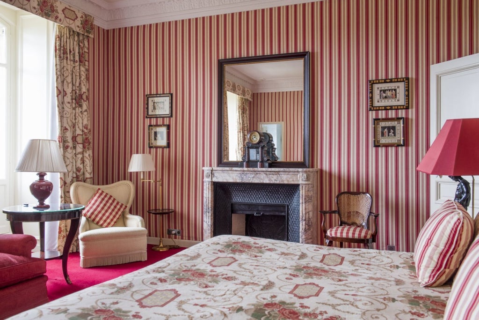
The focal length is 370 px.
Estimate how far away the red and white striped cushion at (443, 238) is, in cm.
157.9
